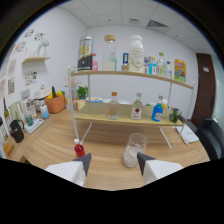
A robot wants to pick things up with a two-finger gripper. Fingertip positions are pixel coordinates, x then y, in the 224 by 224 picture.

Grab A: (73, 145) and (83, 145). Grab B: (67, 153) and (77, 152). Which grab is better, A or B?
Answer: A

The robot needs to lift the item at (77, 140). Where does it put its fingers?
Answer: [[73, 147], [83, 146]]

